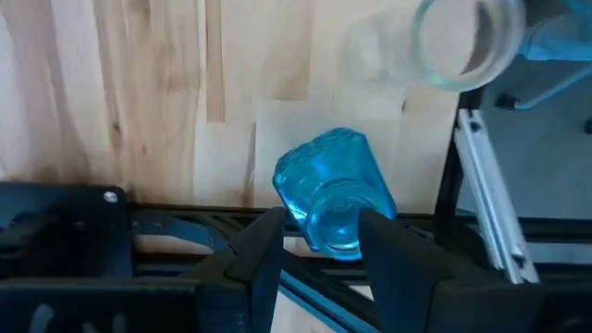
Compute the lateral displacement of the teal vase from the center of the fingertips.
0.7 cm to the right

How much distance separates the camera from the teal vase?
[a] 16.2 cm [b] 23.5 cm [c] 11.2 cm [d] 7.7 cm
a

